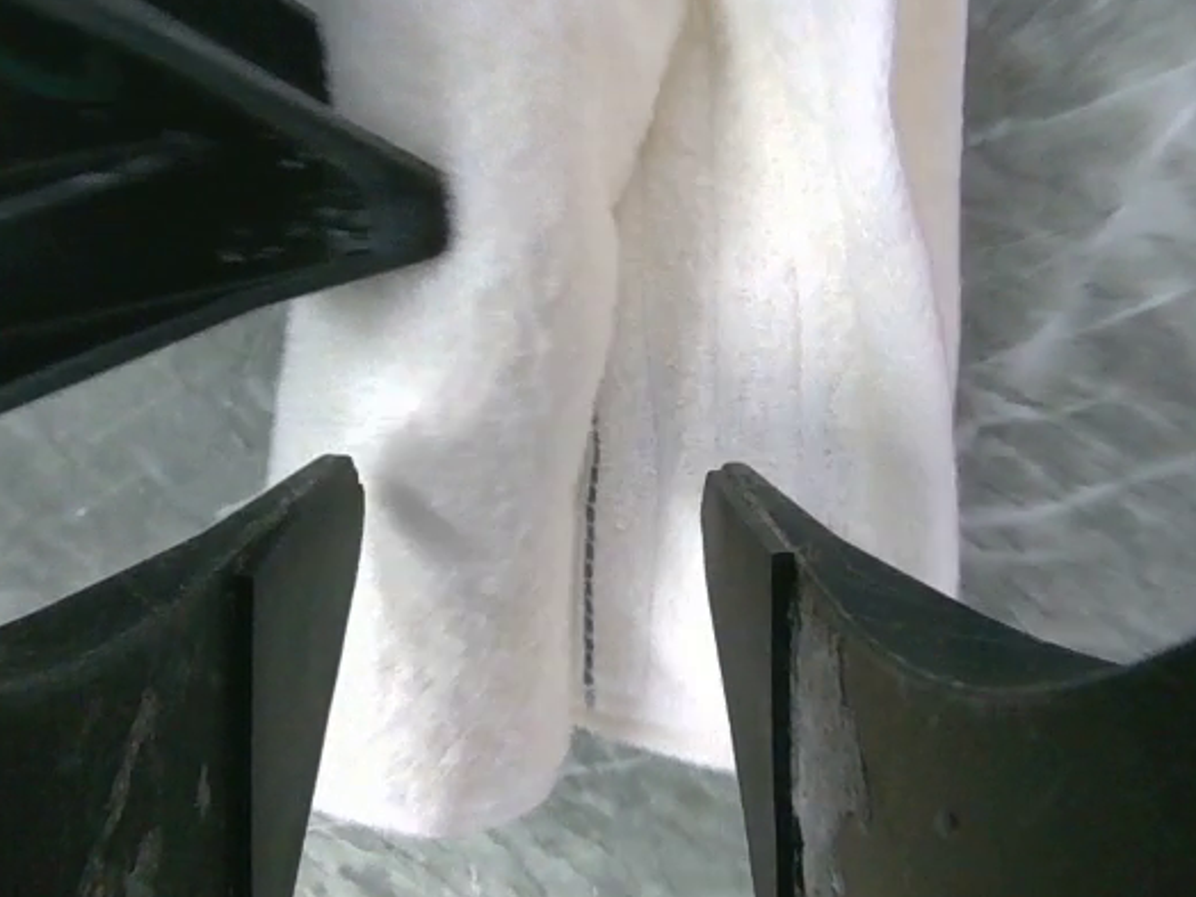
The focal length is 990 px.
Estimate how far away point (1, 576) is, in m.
0.298
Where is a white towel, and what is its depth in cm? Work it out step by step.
Location: (653, 35)
Edges: (288, 325), (954, 335)
Span in pixels = sqrt((954 - 288)^2 + (335 - 325)^2) = 666 px
Actual span: about 10.7 cm
Depth = focal length * actual span / span in pixels = 990 * 10.7 / 666 = 15.9 cm
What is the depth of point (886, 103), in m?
0.136
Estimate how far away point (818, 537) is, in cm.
10.6
